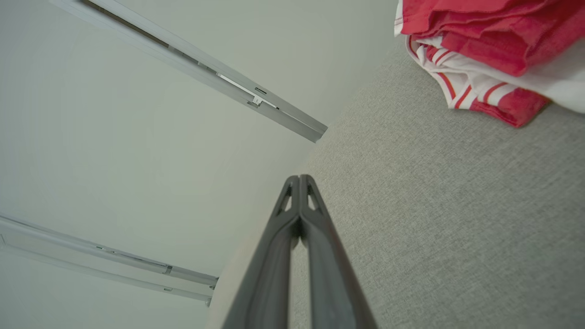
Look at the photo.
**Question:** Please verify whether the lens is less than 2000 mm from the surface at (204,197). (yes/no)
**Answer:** Yes

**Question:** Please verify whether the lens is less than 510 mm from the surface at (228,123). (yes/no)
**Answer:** No

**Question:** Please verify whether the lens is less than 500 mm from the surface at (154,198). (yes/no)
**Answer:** No

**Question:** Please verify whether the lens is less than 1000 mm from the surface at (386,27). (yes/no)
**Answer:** Yes

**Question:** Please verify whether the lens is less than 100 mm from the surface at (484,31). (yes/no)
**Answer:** No

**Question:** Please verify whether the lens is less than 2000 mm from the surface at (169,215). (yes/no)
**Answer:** Yes

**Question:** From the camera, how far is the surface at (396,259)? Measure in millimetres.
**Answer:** 180 mm

